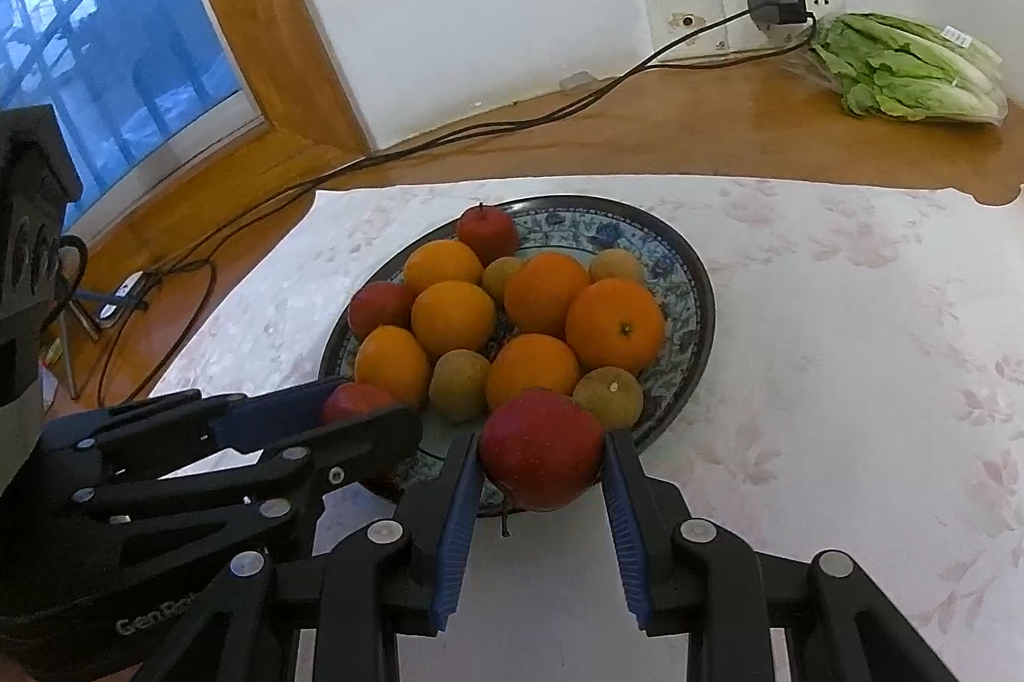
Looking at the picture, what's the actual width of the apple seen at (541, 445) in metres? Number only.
0.027

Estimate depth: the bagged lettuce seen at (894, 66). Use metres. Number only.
0.264

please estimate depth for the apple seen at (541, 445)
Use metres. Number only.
0.104

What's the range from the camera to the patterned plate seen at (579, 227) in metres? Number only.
0.238

